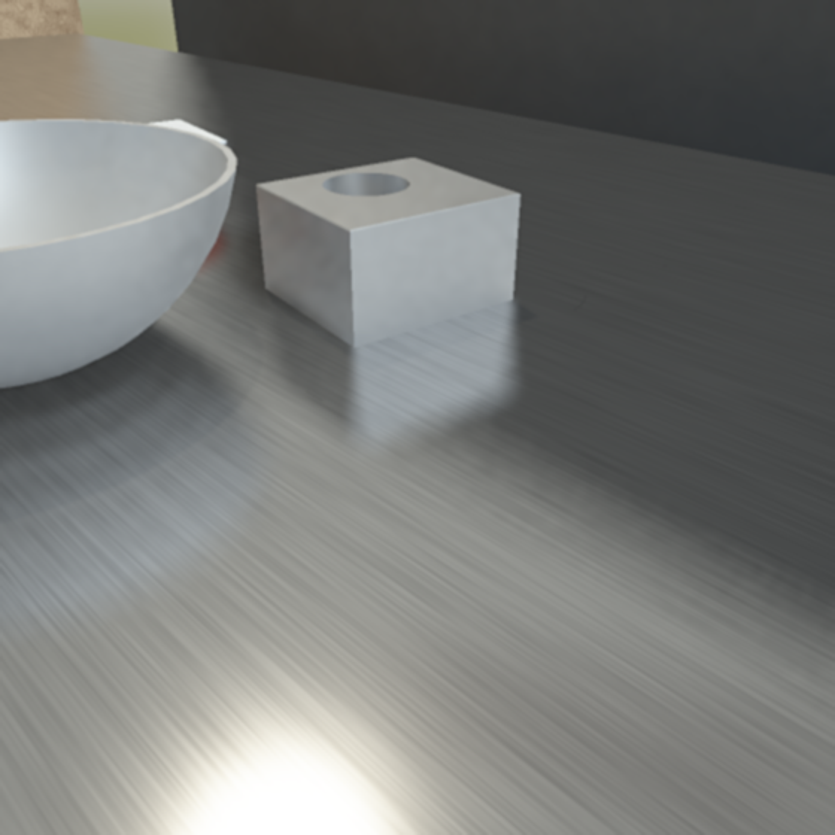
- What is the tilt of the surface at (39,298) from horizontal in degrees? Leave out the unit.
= 65
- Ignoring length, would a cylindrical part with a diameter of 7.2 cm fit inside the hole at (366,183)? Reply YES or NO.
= NO
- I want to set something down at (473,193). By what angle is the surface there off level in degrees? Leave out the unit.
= 0
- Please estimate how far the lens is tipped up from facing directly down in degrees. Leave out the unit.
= 59
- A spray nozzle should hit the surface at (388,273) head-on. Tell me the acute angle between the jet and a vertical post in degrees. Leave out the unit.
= 90
